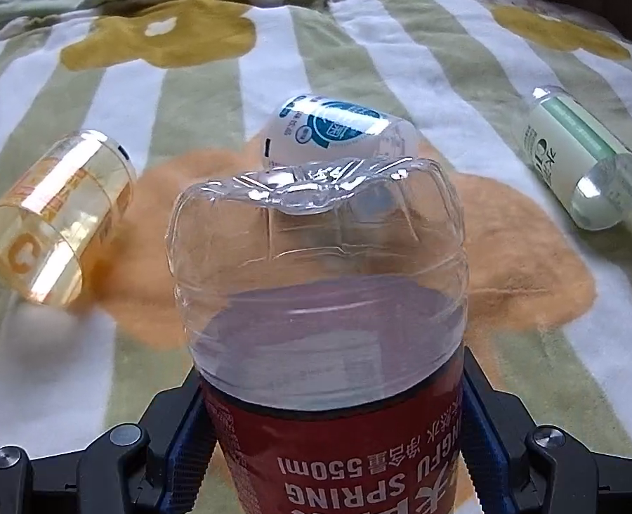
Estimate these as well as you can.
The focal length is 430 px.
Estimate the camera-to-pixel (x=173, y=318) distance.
19.0 centimeters
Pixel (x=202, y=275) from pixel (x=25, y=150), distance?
31.5 centimeters
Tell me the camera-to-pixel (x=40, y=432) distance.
13.8 centimeters
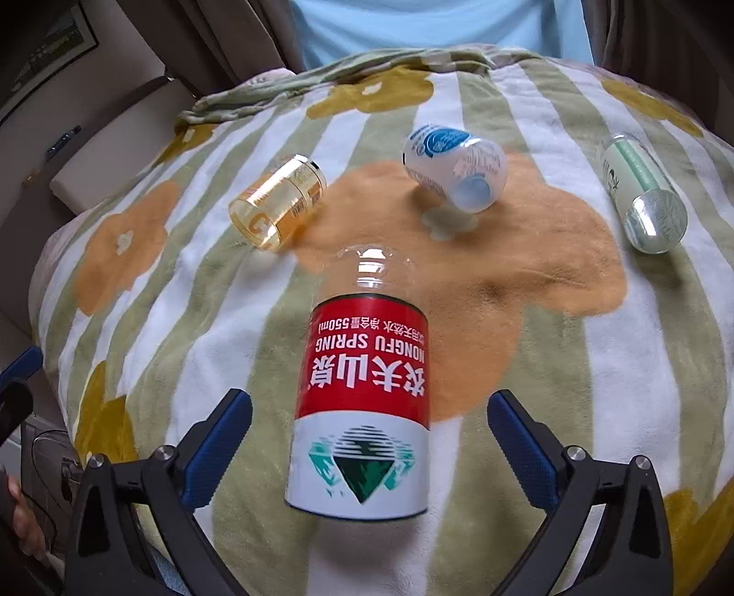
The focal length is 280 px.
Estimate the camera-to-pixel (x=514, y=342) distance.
14.1 centimeters
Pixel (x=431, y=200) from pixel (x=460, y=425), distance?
18.0 centimeters
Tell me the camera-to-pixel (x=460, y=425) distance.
13.0 centimeters
